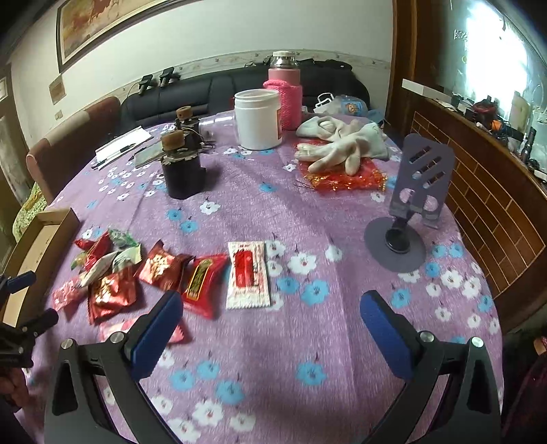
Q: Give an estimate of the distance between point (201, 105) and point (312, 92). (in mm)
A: 732 millimeters.
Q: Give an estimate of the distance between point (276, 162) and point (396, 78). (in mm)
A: 1370 millimeters.
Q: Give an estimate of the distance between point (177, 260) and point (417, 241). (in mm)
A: 269 millimeters.
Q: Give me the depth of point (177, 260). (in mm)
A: 187 millimeters.
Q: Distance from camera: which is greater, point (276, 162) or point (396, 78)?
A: Point (396, 78).
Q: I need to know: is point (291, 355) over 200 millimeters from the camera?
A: No.
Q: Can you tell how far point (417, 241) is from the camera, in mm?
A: 211 millimeters.
